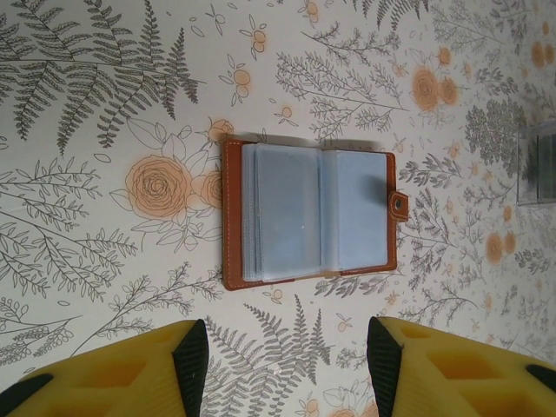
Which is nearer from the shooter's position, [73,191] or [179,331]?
[179,331]

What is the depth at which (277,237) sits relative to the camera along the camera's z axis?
0.787 ft

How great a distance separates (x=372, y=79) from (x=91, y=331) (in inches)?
11.73

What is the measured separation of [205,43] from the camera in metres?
0.231

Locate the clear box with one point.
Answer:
(543, 165)

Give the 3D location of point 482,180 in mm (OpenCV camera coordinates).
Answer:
(246, -35, 410)

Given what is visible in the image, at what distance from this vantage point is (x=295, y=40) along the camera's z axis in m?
0.270

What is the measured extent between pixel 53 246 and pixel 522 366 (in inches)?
8.24

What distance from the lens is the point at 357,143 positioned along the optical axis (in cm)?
30.3

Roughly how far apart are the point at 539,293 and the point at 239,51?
20.66 inches

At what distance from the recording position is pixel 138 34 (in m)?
0.209

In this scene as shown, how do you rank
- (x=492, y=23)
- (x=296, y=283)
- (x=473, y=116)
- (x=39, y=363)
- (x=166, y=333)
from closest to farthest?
(x=166, y=333) → (x=39, y=363) → (x=296, y=283) → (x=473, y=116) → (x=492, y=23)

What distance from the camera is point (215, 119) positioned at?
234 millimetres

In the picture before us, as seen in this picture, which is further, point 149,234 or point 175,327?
point 149,234

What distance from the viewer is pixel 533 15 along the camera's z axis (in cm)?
48.8

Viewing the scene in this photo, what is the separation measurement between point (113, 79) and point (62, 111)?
0.035 metres

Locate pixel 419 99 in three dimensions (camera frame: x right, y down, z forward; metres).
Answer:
(0.143, -0.114, 0.350)

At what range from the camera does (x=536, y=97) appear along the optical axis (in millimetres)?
489
